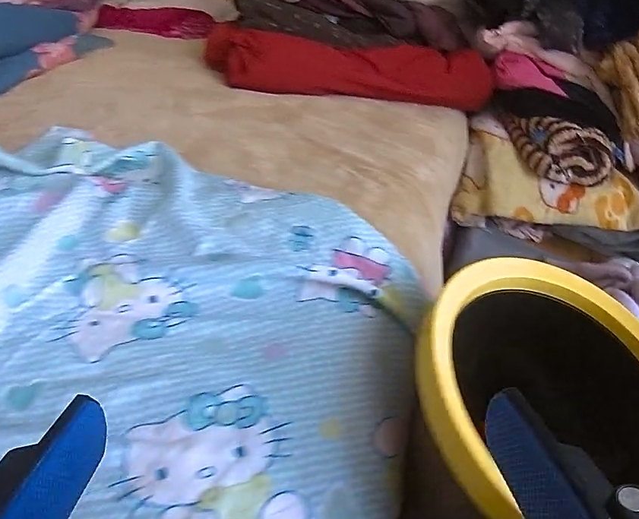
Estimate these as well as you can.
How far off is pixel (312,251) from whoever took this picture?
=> It's roughly 40.0 centimetres from the lens.
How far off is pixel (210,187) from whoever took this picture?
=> It's roughly 46.2 centimetres from the lens.
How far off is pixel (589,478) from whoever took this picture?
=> It's roughly 7.2 centimetres from the lens.
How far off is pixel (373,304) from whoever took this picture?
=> It's roughly 36.9 centimetres from the lens.
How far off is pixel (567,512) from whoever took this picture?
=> It's roughly 6.9 centimetres from the lens.
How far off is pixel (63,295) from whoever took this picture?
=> It's roughly 32.5 centimetres from the lens.
